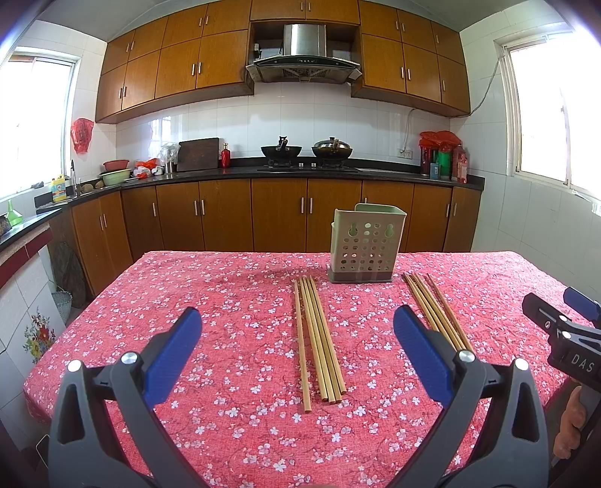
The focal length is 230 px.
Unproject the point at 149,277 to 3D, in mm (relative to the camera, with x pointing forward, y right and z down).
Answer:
(416, -320, 70)

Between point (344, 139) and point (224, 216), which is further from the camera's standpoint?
point (344, 139)

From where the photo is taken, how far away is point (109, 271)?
1335 millimetres

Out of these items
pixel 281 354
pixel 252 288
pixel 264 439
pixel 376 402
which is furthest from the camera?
pixel 252 288

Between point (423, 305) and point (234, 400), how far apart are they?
0.326 meters

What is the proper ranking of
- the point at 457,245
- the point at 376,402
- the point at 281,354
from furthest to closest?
the point at 457,245
the point at 281,354
the point at 376,402

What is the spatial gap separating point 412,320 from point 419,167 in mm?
2359

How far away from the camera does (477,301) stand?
13.65 inches

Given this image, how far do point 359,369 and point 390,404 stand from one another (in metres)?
0.062

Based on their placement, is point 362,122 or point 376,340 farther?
point 362,122

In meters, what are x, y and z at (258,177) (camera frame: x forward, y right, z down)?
(1.476, -0.269, -0.448)

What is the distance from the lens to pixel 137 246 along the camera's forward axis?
1627mm

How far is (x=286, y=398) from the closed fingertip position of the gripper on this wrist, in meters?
0.146

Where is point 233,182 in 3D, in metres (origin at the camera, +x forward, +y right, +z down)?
(1.478, -0.444, -0.422)

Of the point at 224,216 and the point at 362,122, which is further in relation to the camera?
the point at 362,122

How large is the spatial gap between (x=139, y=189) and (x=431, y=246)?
2.399 metres

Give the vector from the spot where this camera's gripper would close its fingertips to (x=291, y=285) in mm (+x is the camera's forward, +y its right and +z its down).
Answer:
(297, -14, 40)

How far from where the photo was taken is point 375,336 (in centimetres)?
29.3

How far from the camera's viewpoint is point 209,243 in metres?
1.630

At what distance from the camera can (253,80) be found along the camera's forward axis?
1608mm

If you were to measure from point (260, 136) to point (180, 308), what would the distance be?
1897mm

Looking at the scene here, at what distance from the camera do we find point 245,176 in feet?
4.819

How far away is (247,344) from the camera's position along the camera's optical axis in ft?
0.916

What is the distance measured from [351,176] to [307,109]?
2.837ft

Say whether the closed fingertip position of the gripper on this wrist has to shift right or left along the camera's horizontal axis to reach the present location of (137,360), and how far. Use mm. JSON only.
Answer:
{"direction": "left", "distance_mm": 58}

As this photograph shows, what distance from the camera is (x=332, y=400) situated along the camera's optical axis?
197 mm

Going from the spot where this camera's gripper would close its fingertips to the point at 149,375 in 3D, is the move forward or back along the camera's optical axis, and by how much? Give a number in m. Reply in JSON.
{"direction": "back", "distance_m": 0.072}
